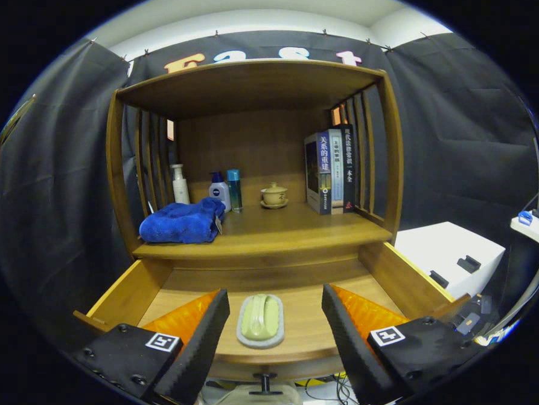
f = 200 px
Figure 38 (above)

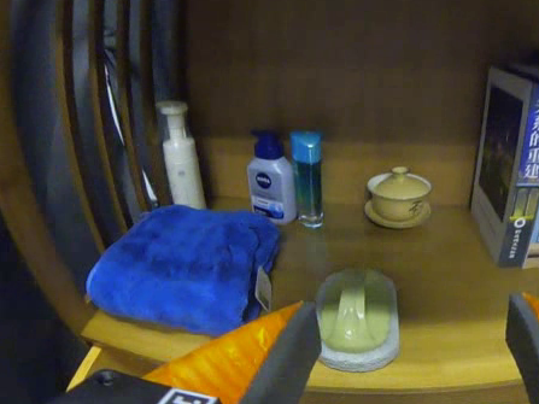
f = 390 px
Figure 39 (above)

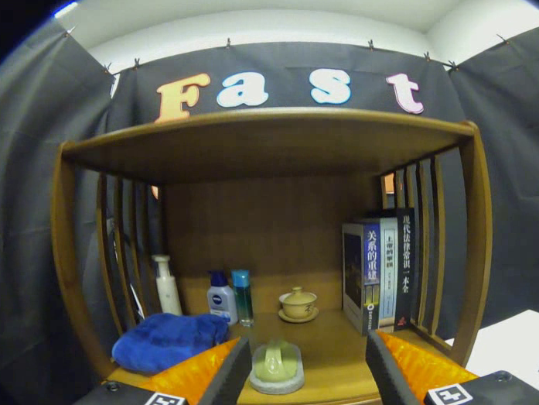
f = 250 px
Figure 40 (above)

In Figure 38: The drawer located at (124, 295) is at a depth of 9.8 inches.
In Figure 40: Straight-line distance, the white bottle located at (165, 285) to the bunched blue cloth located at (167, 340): 7.3 inches.
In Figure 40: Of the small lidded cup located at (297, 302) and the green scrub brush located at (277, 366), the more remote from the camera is the small lidded cup.
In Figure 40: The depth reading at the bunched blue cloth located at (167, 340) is 13.0 inches.
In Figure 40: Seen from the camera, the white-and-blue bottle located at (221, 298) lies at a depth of 19.9 inches.
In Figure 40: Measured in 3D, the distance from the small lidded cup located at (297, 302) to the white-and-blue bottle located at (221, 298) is 6.6 inches.
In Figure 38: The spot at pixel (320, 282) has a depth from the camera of 15.6 inches.
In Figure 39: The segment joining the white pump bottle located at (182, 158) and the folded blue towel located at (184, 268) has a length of 7.9 inches.
